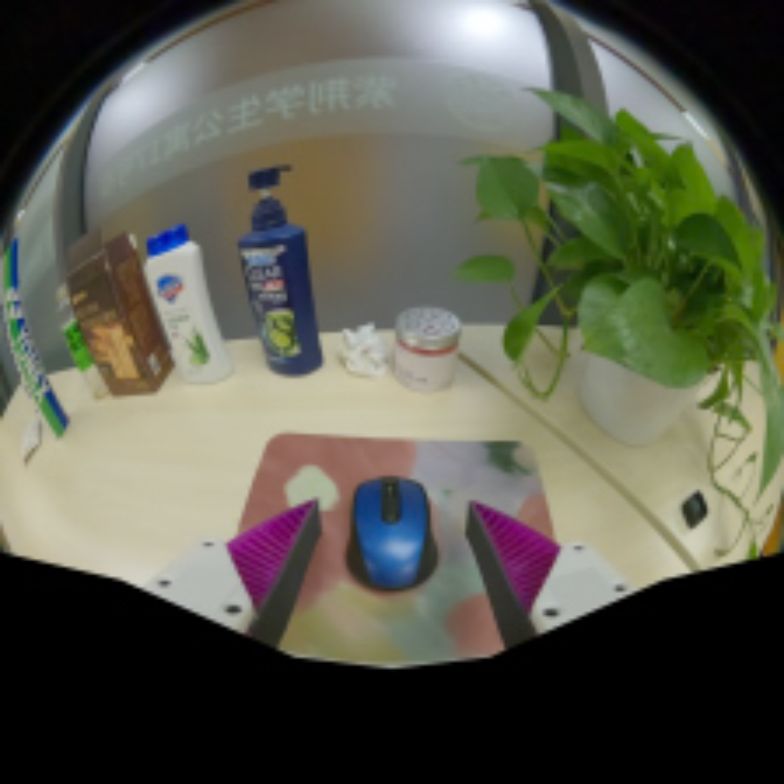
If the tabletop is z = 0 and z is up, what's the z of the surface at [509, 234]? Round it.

0.13 m

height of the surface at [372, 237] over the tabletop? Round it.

0.11 m

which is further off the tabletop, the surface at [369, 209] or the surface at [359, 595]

the surface at [369, 209]

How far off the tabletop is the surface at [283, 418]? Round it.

0.00 m

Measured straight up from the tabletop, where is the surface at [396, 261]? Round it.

0.07 m

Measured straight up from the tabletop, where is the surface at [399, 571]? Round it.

0.03 m

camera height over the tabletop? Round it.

0.23 m

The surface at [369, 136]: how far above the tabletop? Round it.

0.28 m

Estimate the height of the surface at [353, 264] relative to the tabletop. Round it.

0.07 m

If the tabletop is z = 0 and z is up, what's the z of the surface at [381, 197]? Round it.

0.18 m

